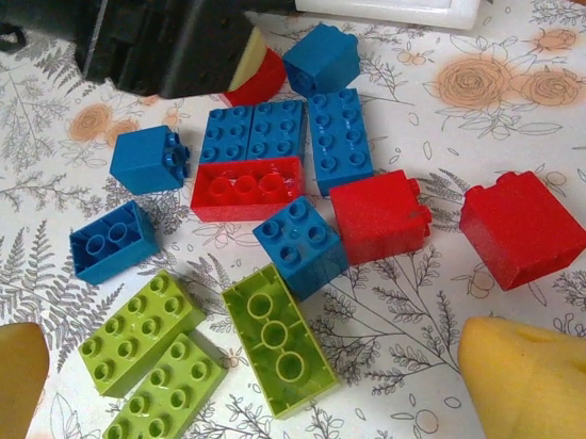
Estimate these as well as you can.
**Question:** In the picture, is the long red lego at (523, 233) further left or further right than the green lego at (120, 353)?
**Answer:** right

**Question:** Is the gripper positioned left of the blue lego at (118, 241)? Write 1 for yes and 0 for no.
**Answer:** 0

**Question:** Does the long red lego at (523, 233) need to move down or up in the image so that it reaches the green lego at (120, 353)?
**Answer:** down

